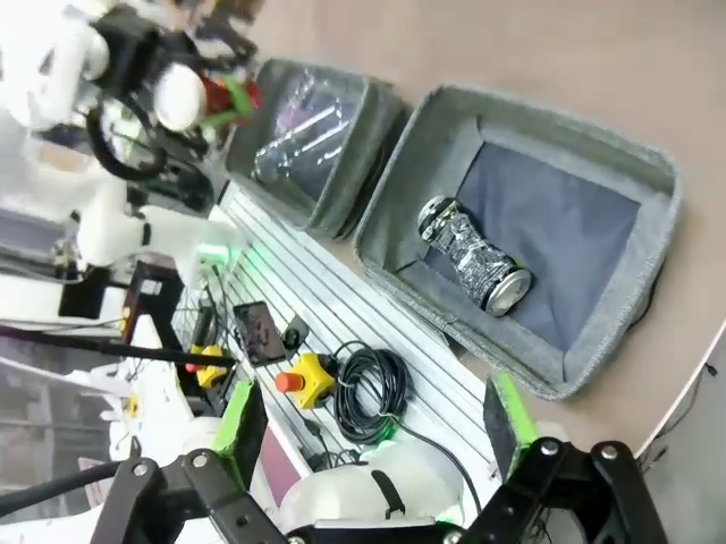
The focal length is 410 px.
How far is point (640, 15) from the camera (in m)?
0.333
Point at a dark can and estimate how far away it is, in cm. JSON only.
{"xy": [495, 282], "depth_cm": 37.5}
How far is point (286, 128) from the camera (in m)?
0.661
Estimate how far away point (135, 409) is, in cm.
110.4
